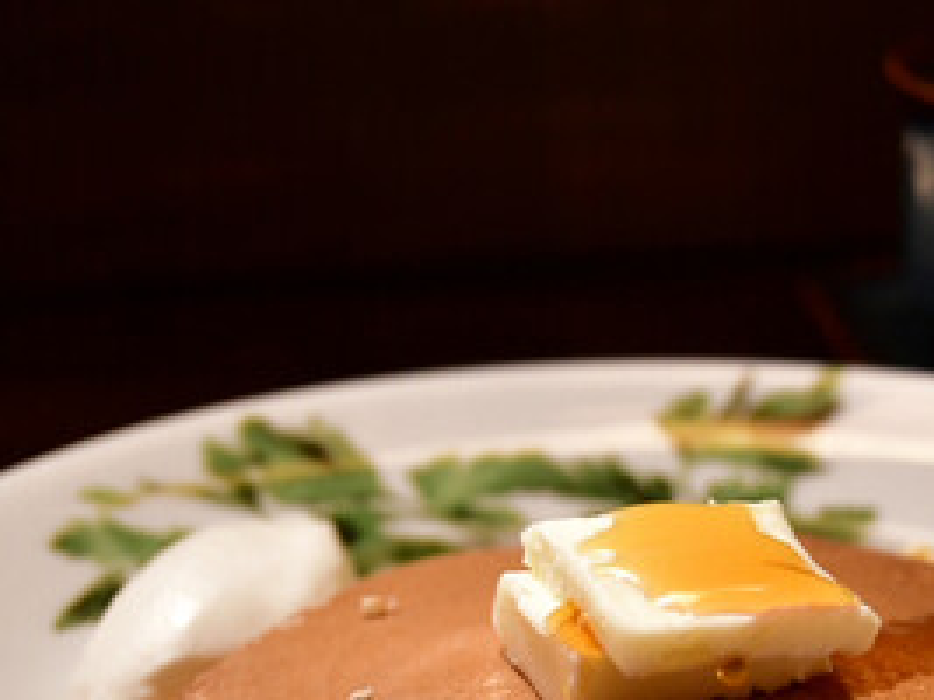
How far off is the whipped cream from whoever took this picture in mm? Roughly is fine. Number only.
Answer: 490
the butter pat at column 669, row 610 vs the point at column 505, row 145, which is further away
Answer: point at column 505, row 145
Camera-to-point at column 155, row 15 range in mm? Roughly is fine. Number only.
Answer: 687
